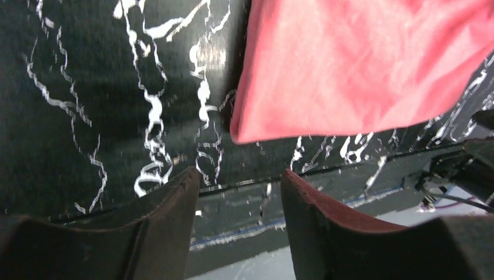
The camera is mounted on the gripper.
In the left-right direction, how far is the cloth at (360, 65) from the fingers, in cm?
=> 9.4 centimetres right
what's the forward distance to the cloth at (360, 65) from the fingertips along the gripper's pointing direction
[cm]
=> ~8.7 centimetres
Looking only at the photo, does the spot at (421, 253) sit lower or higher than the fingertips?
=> lower
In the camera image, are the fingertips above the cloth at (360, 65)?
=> no
